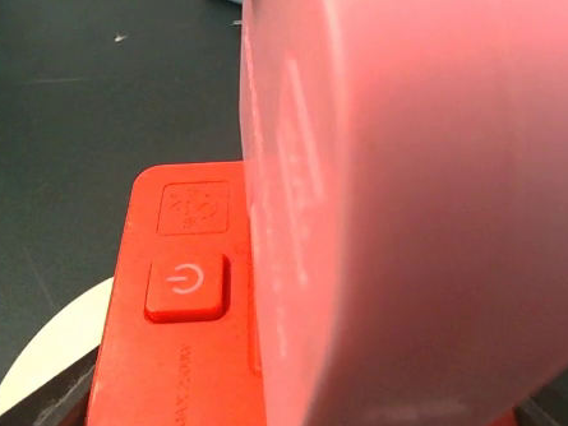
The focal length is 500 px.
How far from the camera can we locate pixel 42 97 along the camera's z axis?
0.904ft

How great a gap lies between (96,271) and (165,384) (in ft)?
0.467

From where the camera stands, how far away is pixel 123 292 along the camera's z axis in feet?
0.259

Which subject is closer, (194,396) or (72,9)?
(194,396)

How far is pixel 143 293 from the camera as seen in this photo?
0.079 meters

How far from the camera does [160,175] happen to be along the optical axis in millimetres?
95

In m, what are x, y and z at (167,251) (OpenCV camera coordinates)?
(-0.019, 0.006, 0.083)

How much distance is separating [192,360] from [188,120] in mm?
208

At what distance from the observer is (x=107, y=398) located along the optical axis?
0.068 m

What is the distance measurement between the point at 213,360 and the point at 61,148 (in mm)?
209

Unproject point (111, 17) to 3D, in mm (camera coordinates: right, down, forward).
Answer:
(-119, -136, 339)

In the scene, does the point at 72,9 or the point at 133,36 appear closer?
the point at 133,36

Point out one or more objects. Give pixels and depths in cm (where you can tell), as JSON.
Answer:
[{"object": "plug", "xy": [440, 167]}, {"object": "socket", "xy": [178, 397], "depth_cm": 6.8}]

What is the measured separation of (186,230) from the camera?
86 millimetres

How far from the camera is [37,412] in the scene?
0.064m

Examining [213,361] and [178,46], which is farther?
[178,46]

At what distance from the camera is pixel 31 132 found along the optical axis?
25.5 centimetres

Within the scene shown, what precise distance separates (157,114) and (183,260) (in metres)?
0.202
